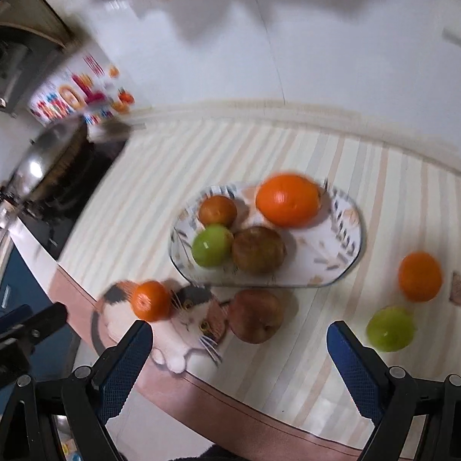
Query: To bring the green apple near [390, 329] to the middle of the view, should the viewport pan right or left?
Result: right
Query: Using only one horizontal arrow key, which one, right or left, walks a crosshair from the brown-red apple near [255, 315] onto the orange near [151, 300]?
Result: left
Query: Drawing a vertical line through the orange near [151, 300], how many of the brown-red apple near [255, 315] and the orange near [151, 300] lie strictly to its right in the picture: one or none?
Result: one
